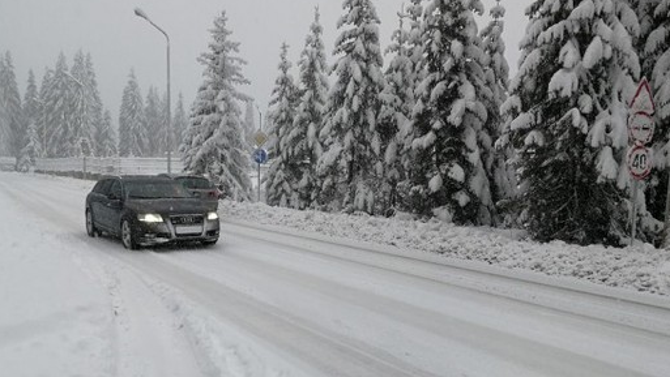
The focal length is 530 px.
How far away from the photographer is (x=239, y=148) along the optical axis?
109 ft

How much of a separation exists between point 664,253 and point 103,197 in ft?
44.7

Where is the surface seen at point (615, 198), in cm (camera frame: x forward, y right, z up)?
(1407, 750, -28)

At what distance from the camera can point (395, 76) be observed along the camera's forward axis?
26.9 m

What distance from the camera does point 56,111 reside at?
7615cm

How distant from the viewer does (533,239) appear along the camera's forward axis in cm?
1466

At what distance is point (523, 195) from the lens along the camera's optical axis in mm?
15076

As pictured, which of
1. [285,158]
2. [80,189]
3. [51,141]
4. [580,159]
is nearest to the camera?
[580,159]

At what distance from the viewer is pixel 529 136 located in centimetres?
1420

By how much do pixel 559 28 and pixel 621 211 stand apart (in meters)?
5.17

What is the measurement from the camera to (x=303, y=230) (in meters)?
17.7

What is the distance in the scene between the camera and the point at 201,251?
1268cm

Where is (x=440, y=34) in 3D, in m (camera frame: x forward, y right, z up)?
(18.94, 3.82, 5.57)

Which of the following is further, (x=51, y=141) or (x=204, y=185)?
(x=51, y=141)

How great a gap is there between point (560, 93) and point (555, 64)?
49.9 inches

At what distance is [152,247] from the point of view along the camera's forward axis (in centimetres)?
1328

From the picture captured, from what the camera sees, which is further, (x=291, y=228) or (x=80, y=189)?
(x=80, y=189)

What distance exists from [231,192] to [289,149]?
4.79 meters

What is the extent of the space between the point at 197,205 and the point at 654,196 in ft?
42.1

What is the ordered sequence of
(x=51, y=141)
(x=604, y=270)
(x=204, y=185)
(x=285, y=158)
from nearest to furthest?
(x=604, y=270) < (x=204, y=185) < (x=285, y=158) < (x=51, y=141)

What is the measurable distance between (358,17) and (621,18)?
12784 mm

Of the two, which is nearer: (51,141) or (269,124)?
(269,124)

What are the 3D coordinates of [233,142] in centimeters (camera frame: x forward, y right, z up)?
(3313, -642, 288)
